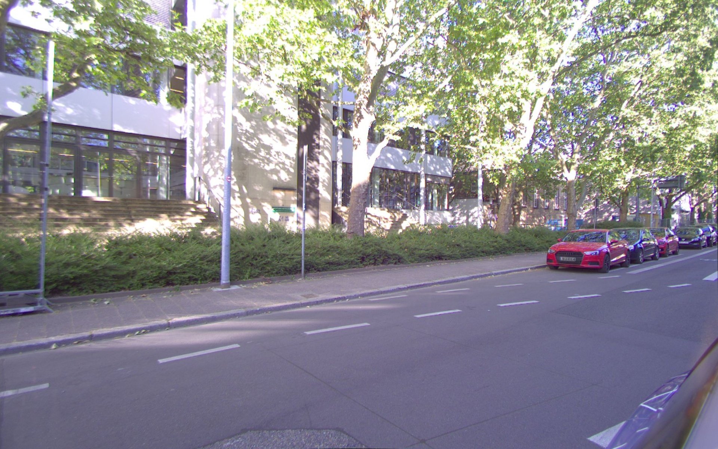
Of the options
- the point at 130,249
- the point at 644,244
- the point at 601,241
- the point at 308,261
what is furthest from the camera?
the point at 644,244

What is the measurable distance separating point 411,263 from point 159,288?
7.40 m

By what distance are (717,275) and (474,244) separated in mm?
6948

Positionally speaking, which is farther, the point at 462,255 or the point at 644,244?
the point at 644,244

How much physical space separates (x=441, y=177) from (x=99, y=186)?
25729 mm

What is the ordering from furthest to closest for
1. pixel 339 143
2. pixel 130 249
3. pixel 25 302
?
pixel 339 143 → pixel 130 249 → pixel 25 302

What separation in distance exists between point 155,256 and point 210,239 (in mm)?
1764

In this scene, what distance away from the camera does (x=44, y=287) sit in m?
5.90

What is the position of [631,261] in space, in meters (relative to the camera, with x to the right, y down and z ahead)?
(11.48, 1.63, 15.40)

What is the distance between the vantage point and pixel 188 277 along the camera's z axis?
7829mm

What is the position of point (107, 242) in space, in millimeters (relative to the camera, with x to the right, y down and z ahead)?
(-5338, 457, 8047)

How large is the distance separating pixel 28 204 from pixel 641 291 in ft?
57.9

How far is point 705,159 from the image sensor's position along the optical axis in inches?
1244

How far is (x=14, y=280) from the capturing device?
605 cm

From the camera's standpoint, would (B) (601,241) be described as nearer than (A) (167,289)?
No

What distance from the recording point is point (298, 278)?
917cm

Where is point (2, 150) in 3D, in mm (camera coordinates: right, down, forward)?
(-22897, -4376, 24187)

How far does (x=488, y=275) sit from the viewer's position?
11261 mm

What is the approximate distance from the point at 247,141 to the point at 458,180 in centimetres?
3271

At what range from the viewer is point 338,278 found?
9300mm

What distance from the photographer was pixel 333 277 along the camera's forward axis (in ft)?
31.2

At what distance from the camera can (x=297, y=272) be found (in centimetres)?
939

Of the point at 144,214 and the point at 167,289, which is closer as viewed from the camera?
the point at 167,289
